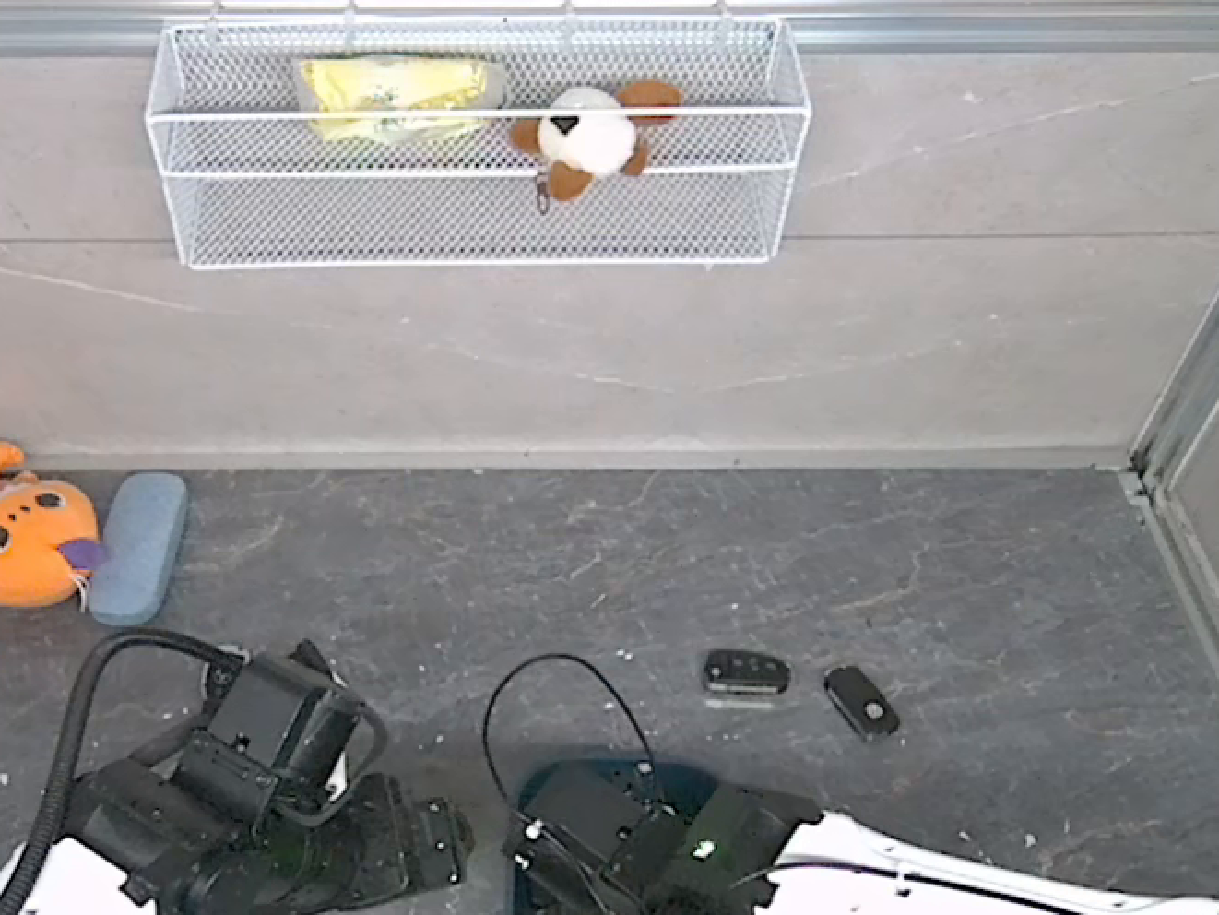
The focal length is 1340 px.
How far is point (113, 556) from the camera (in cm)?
111.8
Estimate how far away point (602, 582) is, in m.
1.154
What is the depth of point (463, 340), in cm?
117.3
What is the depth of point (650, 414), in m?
1.240
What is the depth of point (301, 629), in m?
1.114
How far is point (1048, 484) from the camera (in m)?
1.229
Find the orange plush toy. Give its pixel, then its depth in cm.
(6, 534), 107.0 cm
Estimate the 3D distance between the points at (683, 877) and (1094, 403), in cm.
84.8
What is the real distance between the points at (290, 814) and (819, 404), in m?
0.750
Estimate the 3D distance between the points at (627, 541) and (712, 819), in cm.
57.2
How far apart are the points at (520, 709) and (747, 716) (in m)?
0.179
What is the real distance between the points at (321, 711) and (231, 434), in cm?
67.0
